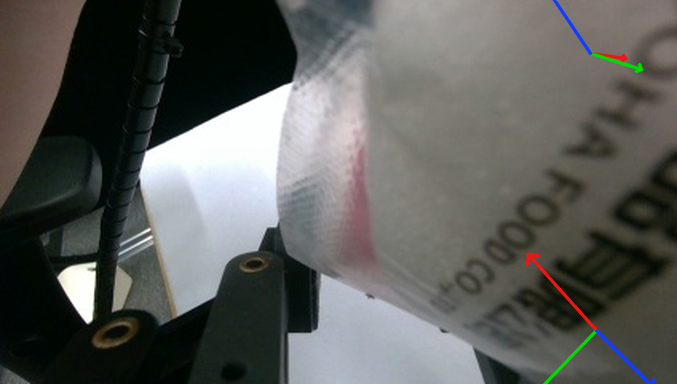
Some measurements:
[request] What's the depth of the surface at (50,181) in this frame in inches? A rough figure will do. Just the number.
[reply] 8
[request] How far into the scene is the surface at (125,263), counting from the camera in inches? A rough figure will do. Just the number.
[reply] 46
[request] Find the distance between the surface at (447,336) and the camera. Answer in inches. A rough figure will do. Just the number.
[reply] 8
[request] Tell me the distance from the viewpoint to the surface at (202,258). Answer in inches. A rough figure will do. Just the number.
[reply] 11
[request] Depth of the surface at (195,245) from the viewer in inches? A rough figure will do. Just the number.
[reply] 11
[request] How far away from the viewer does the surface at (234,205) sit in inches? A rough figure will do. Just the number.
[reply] 12
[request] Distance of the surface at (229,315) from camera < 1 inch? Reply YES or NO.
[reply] NO
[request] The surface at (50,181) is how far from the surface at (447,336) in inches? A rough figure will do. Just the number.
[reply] 10
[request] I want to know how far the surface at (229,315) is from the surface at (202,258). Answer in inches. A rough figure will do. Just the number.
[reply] 9
